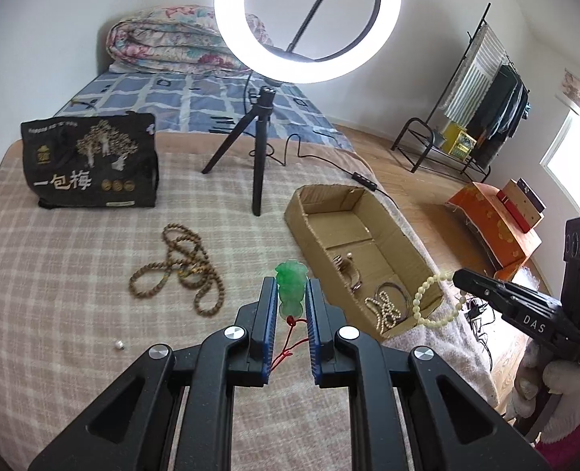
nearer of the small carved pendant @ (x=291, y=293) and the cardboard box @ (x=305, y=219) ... The small carved pendant.
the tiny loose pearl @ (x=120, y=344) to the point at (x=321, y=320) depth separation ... 11.2cm.
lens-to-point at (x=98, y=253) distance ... 25.3cm.
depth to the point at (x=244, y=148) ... 52.2cm.
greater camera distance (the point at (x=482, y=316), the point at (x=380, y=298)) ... The point at (x=482, y=316).
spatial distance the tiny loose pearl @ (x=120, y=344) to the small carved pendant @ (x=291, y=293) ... 22.2cm.
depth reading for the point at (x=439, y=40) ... 128.1cm.
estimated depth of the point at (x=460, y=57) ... 142.1cm.
